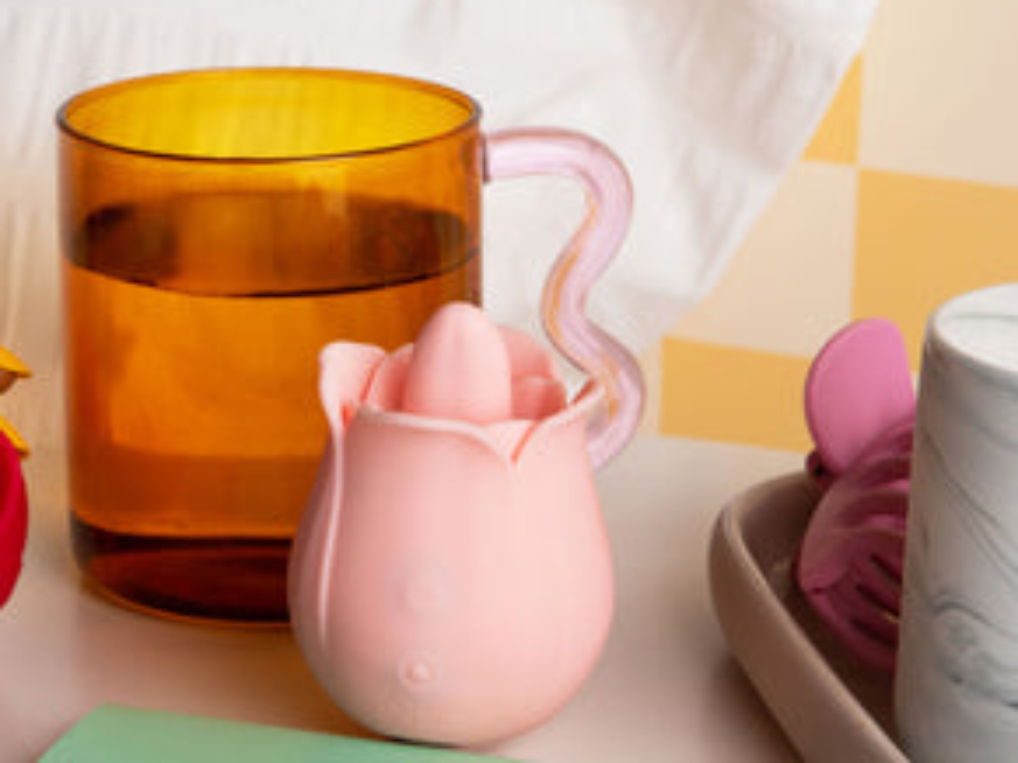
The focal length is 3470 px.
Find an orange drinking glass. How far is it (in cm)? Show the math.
Location: (257, 299)
Edges: (82, 565), (411, 82)
Size in the image = sqrt((411 - 82)^2 + (565 - 82)^2) = 584 px
Real size ≈ 10.6 cm
Distance from the camera = focal length * real size / size in the image = 3470 * 10.6 / 584 = 63.0 cm
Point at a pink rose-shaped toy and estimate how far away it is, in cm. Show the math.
Location: (456, 533)
Edges: (432, 740), (481, 313)
Size in the image = sqrt((481 - 432)^2 + (740 - 313)^2) = 430 px
Real size ≈ 7.0 cm
Distance from the camera = focal length * real size / size in the image = 3470 * 7.0 / 430 = 56.5 cm
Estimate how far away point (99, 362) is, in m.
0.636
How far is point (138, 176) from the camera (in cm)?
61.9
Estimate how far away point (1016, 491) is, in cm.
51.3
